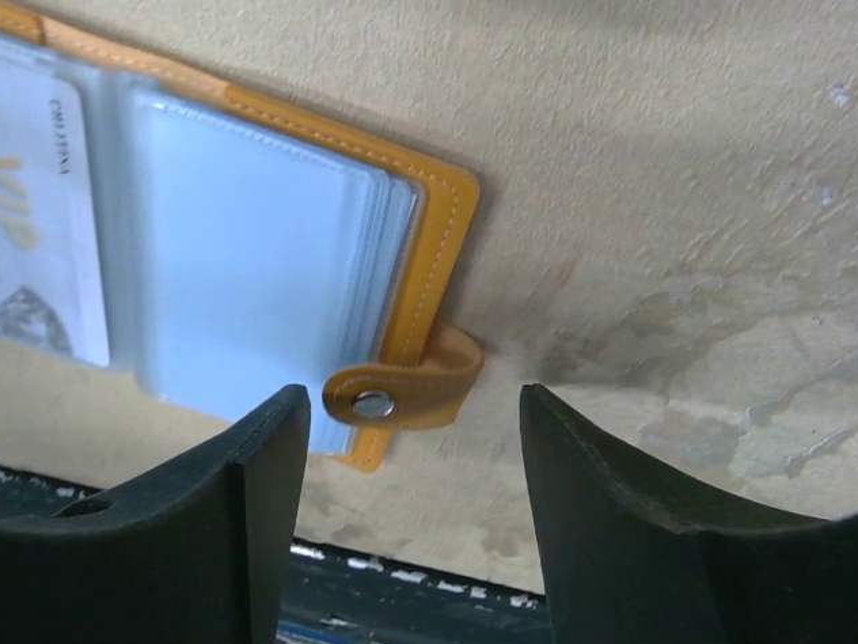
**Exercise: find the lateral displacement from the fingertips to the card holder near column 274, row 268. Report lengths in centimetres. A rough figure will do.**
left: 3 centimetres

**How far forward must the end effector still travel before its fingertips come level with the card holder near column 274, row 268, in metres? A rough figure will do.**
~0.02 metres

